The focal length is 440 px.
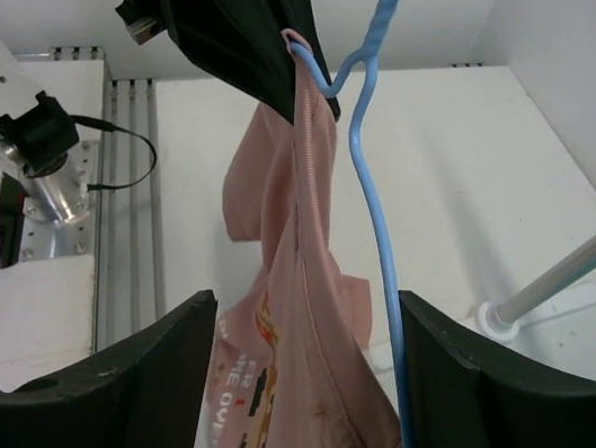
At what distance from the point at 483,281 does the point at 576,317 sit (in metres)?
0.130

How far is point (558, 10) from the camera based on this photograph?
76.4 cm

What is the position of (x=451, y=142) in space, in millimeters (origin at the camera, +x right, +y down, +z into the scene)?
(263, -139, 755)

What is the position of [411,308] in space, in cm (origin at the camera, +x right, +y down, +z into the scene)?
(3.3, 2.4, 12.7)

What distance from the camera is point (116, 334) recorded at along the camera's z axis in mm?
519

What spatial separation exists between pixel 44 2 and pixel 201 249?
0.519 meters

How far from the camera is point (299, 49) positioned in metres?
0.186

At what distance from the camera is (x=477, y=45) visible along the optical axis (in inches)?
38.92

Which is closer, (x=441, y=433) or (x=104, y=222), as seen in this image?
(x=441, y=433)

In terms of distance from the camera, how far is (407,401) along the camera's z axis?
0.428 ft

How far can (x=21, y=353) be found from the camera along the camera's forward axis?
0.490 metres

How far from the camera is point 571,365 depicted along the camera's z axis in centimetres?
54.5

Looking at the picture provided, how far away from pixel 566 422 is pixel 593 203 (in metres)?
0.796

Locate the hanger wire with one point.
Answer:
[376, 219]

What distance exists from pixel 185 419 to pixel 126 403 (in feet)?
0.129

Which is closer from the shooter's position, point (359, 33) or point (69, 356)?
point (69, 356)

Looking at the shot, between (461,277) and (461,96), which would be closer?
(461,277)

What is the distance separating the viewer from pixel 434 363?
4.08 inches

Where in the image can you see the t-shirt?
[303, 298]
